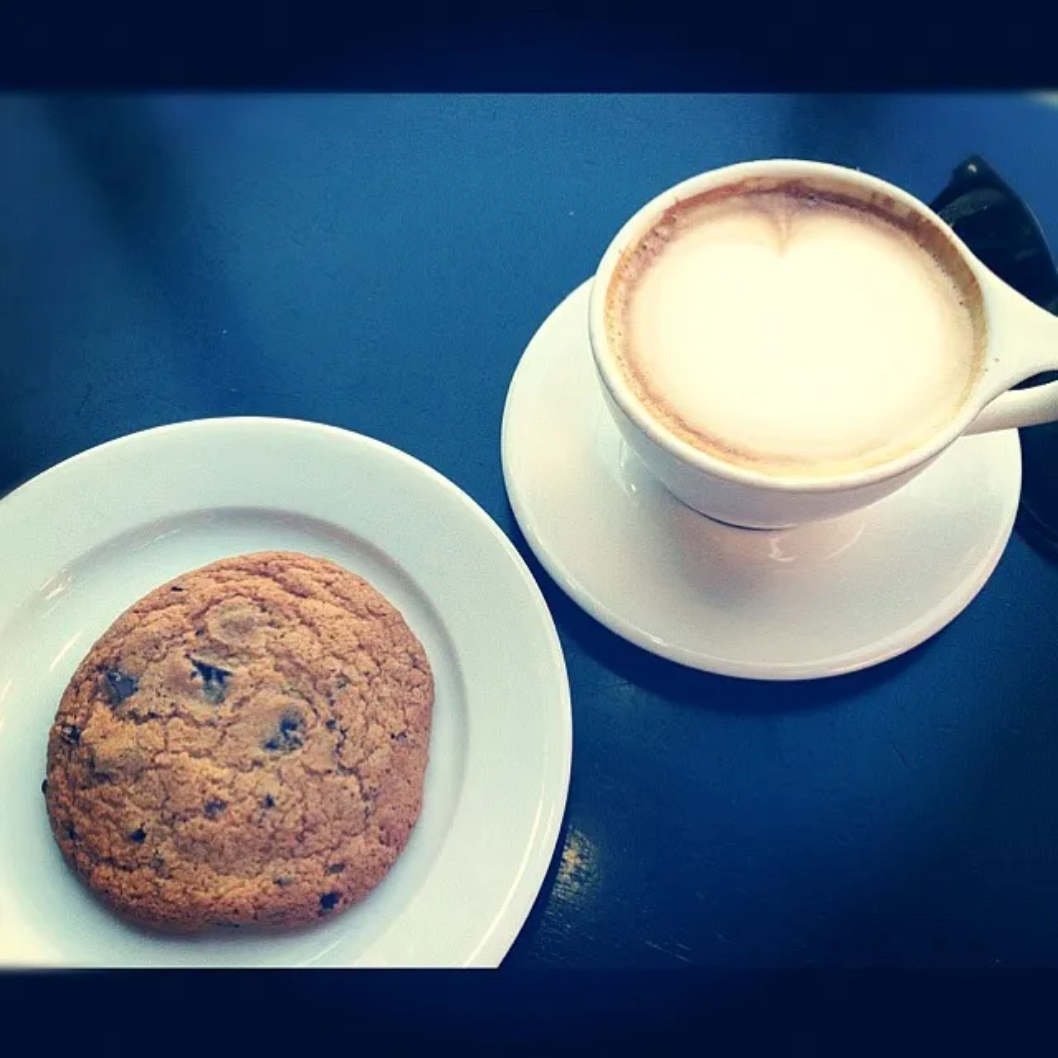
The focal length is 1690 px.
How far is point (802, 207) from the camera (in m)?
0.470
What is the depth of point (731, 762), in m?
0.464
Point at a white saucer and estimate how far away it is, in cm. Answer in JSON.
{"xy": [726, 566], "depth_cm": 46.9}
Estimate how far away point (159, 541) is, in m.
0.482
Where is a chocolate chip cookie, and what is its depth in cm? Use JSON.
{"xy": [242, 748], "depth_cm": 44.1}
